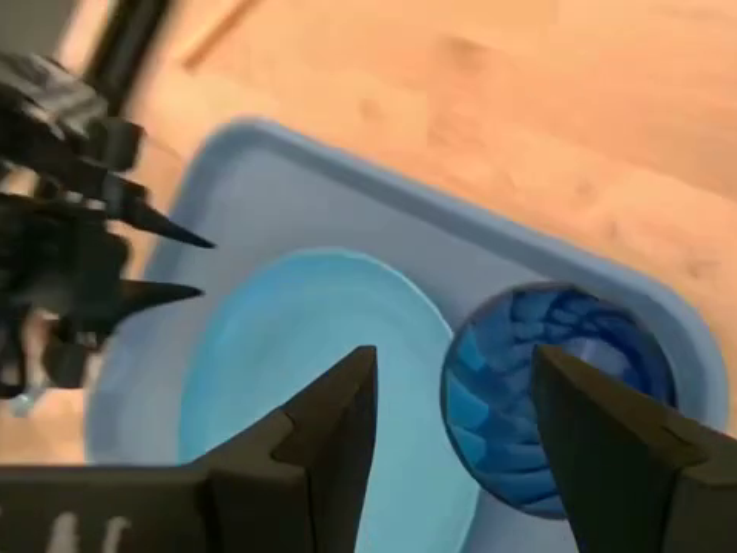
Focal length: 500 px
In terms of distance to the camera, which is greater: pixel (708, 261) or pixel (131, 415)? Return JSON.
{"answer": "pixel (131, 415)"}
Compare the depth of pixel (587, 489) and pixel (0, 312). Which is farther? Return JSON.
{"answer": "pixel (0, 312)"}
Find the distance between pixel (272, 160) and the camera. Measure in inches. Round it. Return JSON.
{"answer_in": 17}
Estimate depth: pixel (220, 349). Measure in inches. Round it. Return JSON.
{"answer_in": 16}
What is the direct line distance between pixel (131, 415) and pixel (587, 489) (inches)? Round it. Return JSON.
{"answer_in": 19}
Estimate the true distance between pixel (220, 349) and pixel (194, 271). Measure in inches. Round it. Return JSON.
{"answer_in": 4}
